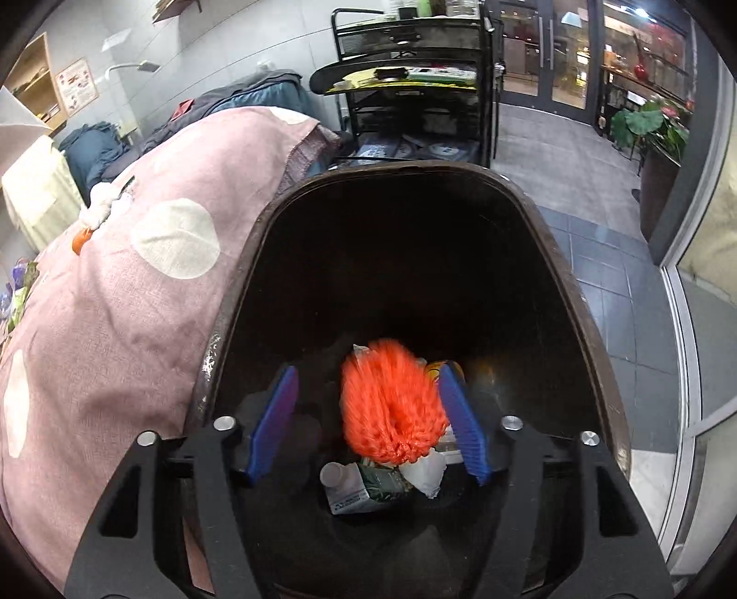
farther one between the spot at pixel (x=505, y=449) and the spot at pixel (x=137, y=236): The spot at pixel (x=137, y=236).
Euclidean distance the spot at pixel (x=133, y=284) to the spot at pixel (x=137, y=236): 4 centimetres.
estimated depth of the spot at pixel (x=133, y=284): 12 centimetres.
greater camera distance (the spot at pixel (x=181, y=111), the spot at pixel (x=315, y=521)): The spot at pixel (x=181, y=111).
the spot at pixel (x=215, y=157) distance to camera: 21 centimetres.
